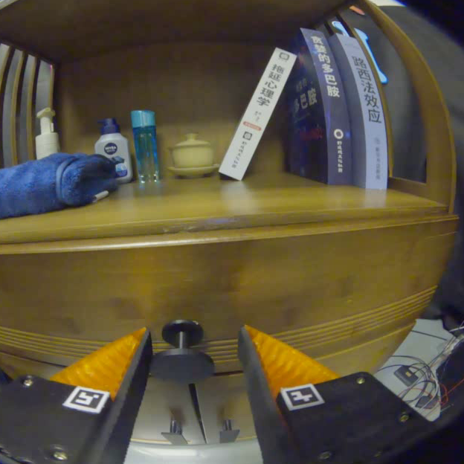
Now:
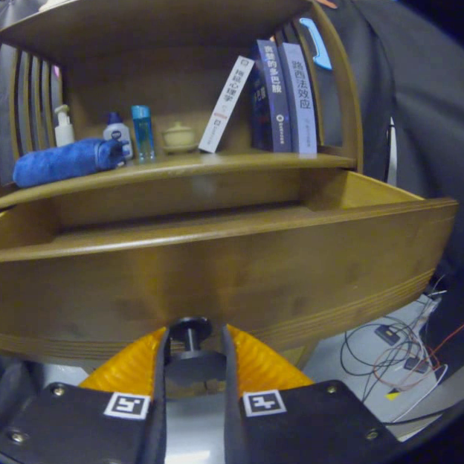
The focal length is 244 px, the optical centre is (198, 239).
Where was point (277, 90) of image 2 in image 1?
[334, 93]
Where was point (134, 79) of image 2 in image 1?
[141, 78]
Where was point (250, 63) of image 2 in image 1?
[292, 57]
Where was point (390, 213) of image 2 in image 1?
moved
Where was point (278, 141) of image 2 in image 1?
[335, 168]
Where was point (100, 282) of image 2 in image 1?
moved
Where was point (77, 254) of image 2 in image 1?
moved
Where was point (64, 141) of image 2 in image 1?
[41, 155]
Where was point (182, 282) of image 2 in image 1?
moved
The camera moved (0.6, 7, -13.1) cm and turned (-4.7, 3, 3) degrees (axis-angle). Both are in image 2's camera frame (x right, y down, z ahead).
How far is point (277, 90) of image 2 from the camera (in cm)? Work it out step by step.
In image 1: (334, 93)
Lens distortion: too large to triangulate
Depth by eye ≈ 33.1 cm
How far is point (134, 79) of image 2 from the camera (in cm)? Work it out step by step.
In image 1: (141, 78)
Lens distortion: too large to triangulate
Depth by eye ≈ 47.1 cm
